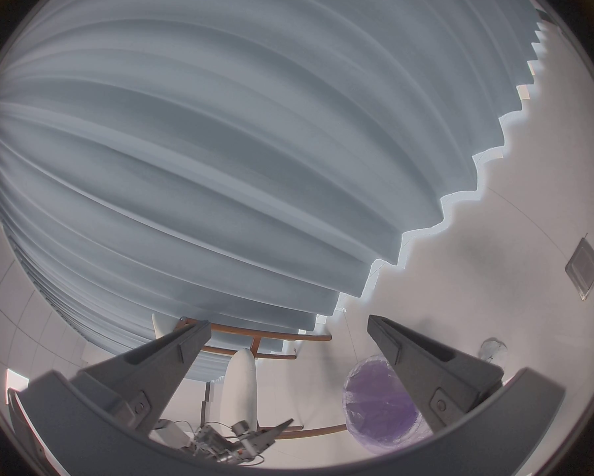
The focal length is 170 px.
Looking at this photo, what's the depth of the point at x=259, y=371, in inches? 49.0 inches.
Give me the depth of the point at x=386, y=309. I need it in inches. 23.7 inches.
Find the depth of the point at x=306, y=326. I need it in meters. 0.868 meters.
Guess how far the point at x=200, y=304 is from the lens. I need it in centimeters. 64.4 centimeters.
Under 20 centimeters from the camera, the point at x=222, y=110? No.
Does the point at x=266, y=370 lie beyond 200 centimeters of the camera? No.
